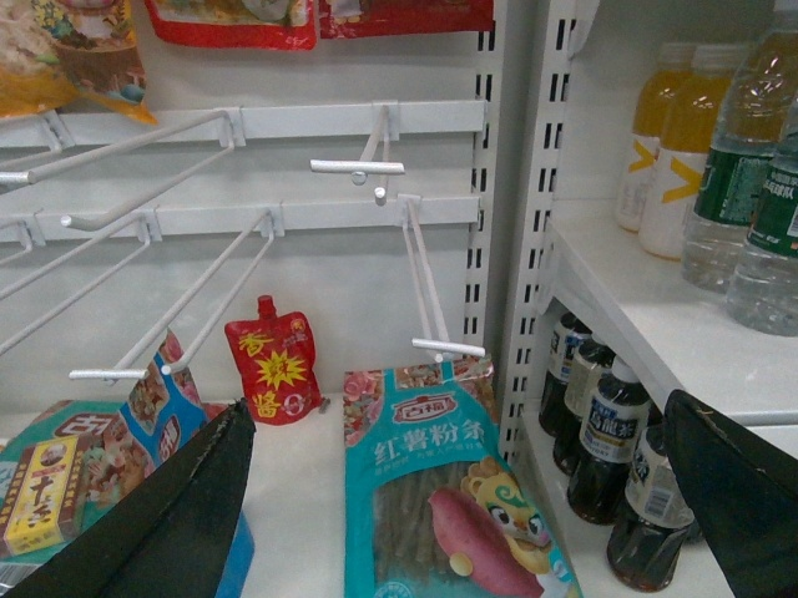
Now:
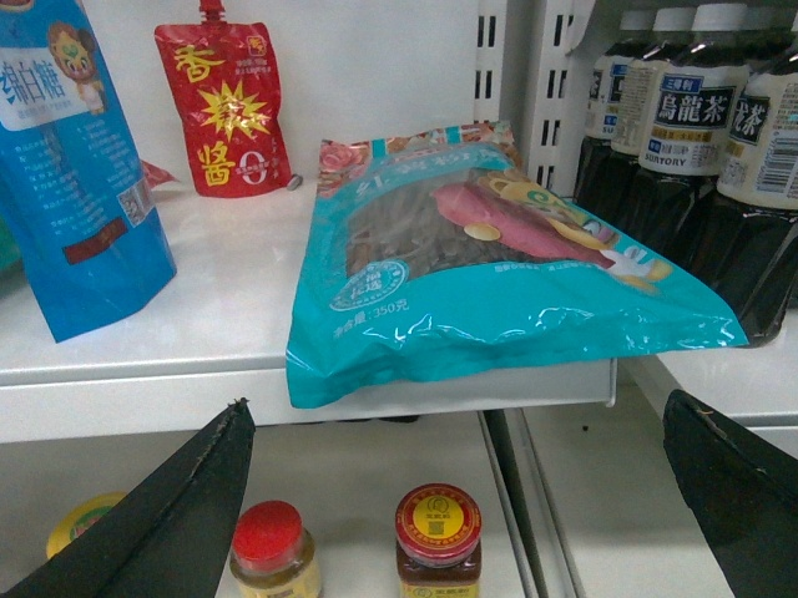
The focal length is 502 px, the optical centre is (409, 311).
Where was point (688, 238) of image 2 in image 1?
[613, 496]
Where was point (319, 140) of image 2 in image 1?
[343, 368]
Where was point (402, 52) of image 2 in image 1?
[407, 311]
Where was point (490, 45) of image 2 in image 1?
[475, 300]
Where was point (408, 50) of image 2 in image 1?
[412, 309]
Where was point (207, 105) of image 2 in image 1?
[261, 368]
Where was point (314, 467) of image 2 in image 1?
out of view
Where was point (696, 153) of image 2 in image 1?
[615, 452]
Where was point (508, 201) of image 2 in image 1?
[480, 511]
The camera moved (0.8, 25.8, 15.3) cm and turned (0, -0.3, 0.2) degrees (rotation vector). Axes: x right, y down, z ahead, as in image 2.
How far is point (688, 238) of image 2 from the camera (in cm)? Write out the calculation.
In image 1: (613, 496)
Lens distortion: small
Without the rotation = (613, 496) rotated by (0, 0.3, -0.2) degrees = (617, 496)
Parallax in y = 496 - 238 = 258 px
Pixels from centre = 496 - 311 = 185 px
Depth = (focal length * move down - pixels from centre * move ahead) / parallax = (502 * 25.8 - 185 * 15.3) / 258 = (12951.6 - 2830.5) / 258 = 10121.1 / 258 = 39.2 cm
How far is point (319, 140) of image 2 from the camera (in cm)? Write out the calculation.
In image 1: (343, 368)
Lens distortion: small
Without the rotation = (343, 368) rotated by (0, 0.3, -0.2) degrees = (346, 368)
Parallax in y = 368 - 140 = 228 px
Pixels from centre = 368 - 311 = 57 px
Depth = (focal length * move down - pixels from centre * move ahead) / parallax = (502 * 25.8 - 57 * 15.3) / 228 = (12951.6 - 872.1) / 228 = 12079.5 / 228 = 53.0 cm
